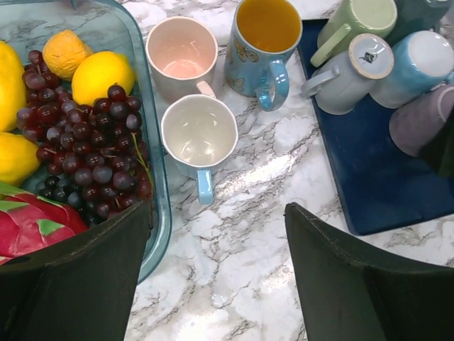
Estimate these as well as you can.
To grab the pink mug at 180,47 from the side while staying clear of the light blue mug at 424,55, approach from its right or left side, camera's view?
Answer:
left
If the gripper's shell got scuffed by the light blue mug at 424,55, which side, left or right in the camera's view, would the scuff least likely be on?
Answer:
left
